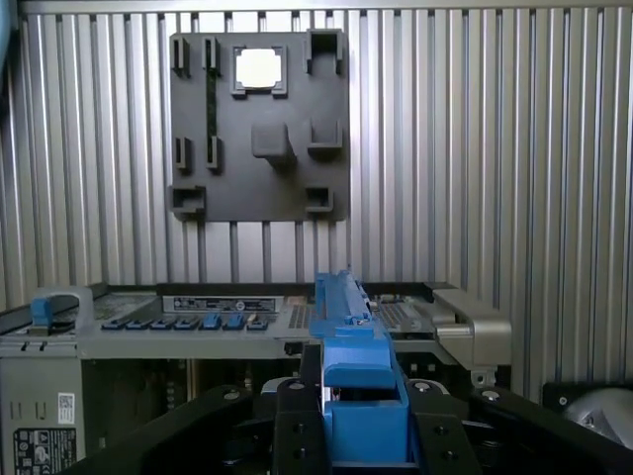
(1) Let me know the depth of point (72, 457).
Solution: approx. 0.315 m
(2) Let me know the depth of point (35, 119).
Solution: approx. 0.468 m
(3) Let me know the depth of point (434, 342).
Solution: approx. 0.320 m
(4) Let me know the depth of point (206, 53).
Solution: approx. 0.434 m
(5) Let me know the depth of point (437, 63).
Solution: approx. 0.462 m
